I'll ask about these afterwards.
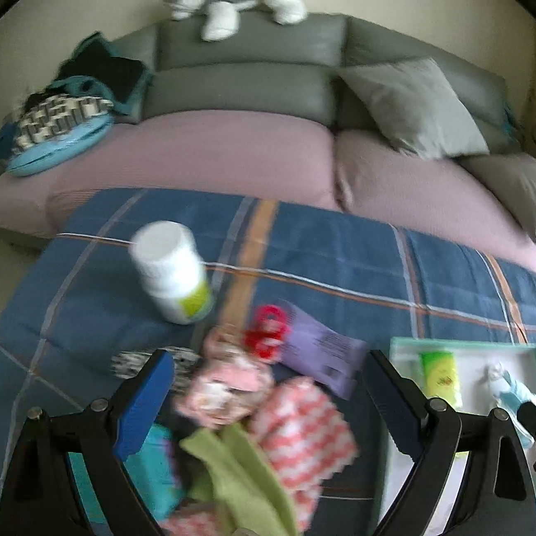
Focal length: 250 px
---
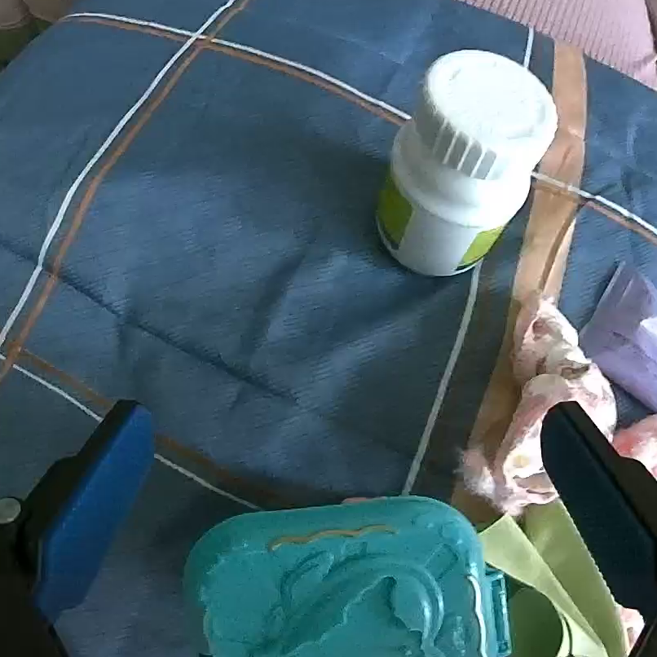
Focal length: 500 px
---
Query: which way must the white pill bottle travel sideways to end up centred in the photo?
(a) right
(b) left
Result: b
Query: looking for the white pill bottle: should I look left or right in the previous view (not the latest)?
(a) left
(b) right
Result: a
